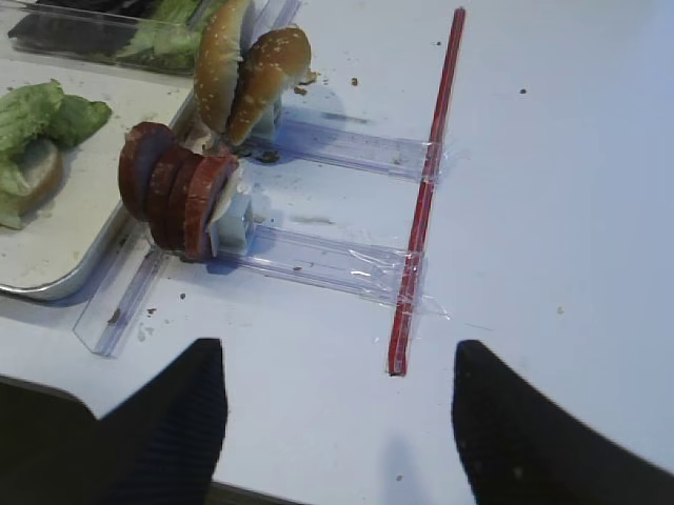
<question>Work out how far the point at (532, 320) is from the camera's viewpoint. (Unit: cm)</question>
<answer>32.3</answer>
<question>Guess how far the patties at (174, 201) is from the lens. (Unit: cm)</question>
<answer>29.9</answer>
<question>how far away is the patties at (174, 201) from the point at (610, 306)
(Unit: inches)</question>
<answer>10.9</answer>
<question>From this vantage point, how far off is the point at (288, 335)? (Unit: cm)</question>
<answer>31.1</answer>
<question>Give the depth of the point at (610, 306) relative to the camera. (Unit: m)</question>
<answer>0.330</answer>
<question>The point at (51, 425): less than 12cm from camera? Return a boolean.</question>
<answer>false</answer>
